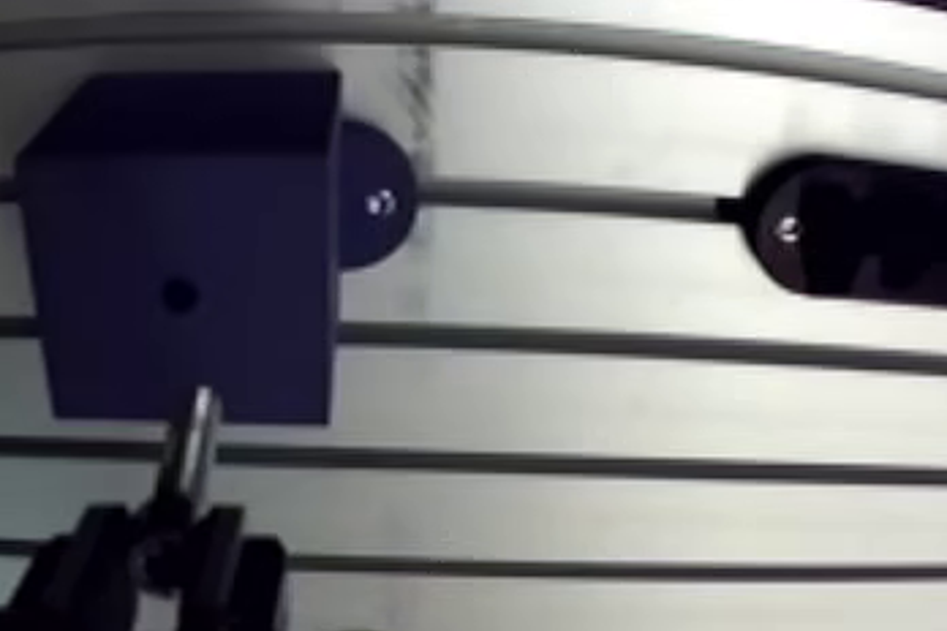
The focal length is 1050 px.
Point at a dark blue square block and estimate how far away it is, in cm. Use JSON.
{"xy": [178, 172], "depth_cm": 23.1}
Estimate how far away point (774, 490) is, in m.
0.37
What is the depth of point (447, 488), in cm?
37.1
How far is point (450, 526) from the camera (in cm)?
38.1
